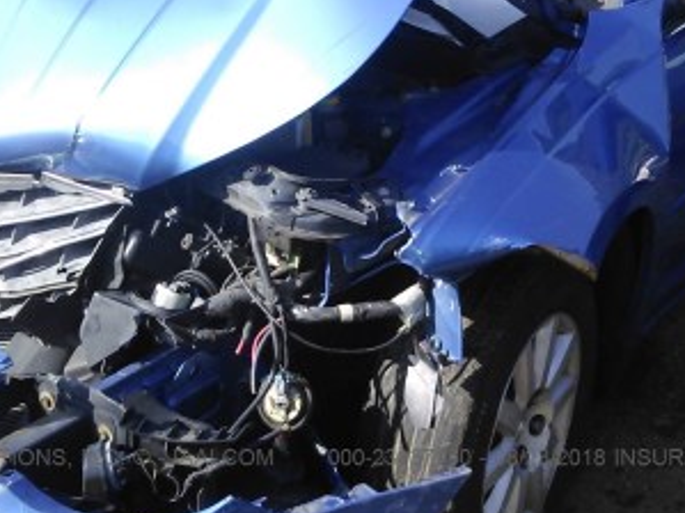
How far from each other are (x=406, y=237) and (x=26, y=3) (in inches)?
35.2

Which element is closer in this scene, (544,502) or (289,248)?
(289,248)

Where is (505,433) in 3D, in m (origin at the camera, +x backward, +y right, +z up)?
(-2.63, 0.34, -0.37)

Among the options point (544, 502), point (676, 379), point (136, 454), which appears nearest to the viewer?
point (136, 454)

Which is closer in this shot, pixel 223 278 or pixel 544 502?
pixel 223 278

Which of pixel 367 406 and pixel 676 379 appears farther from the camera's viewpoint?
pixel 676 379

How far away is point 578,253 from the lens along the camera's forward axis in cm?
256

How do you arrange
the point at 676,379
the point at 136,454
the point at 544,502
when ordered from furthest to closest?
1. the point at 676,379
2. the point at 544,502
3. the point at 136,454

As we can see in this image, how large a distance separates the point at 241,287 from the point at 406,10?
662 mm

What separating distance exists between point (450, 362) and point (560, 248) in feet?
1.13

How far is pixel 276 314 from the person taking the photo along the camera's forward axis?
2.19m

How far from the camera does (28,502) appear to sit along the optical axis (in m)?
1.93

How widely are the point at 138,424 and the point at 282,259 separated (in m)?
0.41

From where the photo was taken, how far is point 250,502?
204cm

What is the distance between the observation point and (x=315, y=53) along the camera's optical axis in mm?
2240

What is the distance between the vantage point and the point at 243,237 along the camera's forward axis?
234 centimetres

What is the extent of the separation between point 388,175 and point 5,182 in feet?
2.35

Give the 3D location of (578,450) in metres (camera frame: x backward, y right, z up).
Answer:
(-3.14, 0.59, -0.48)

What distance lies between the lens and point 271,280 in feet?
7.33

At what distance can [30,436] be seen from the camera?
2.08m

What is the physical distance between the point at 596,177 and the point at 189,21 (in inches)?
37.5

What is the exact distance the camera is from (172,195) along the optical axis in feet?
7.57

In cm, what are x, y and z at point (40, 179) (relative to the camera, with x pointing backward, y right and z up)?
(-223, -55, 14)
